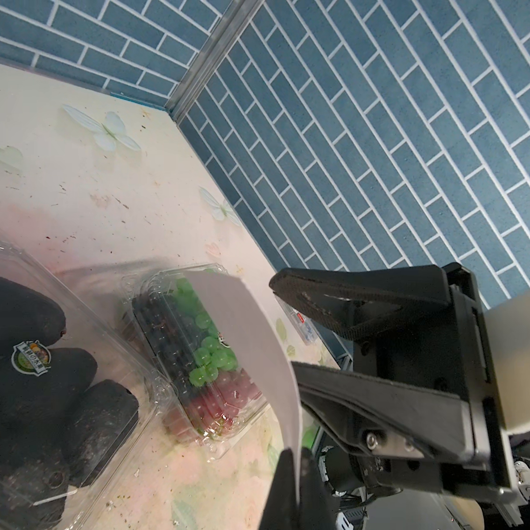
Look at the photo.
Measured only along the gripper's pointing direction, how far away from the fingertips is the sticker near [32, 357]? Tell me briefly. 102 millimeters ahead.
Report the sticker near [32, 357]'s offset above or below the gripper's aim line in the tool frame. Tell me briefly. Shift 49 millimeters down.
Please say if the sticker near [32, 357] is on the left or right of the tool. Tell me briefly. Left, as far as I can tell.
